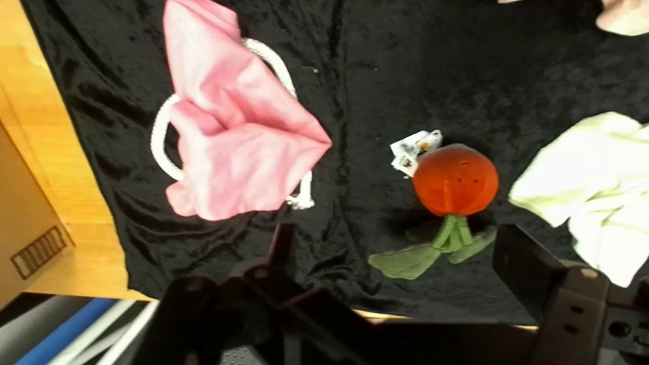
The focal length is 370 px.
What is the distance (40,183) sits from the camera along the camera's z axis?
1.754 feet

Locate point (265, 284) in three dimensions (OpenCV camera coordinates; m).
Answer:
(-0.018, 0.029, 0.110)

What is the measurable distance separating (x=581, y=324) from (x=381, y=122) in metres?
0.35

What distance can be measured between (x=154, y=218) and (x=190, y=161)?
195 millimetres

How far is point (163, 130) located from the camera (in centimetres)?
45.4

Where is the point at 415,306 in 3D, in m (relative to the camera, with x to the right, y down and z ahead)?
(0.127, 0.173, 0.531)

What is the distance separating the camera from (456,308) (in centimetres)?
52.4

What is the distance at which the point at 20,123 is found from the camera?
492mm

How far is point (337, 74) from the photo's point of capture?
39.8 centimetres

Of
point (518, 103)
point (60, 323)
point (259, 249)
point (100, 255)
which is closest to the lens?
point (518, 103)

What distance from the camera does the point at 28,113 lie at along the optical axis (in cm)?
48.2

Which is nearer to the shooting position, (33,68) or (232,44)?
(232,44)

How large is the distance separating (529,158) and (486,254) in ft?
0.45

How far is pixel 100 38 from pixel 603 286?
1.628 ft

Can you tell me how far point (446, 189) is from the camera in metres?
0.36

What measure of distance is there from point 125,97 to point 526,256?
0.46m

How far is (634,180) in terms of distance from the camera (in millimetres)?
367

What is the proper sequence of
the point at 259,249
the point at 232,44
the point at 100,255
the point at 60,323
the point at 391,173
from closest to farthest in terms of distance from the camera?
1. the point at 232,44
2. the point at 391,173
3. the point at 259,249
4. the point at 100,255
5. the point at 60,323

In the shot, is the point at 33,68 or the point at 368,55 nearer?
the point at 368,55

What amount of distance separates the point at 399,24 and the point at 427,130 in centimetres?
11.6

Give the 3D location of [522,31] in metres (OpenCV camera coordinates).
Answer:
(0.186, -0.145, 0.352)

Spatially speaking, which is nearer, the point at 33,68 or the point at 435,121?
the point at 435,121

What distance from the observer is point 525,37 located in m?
0.35
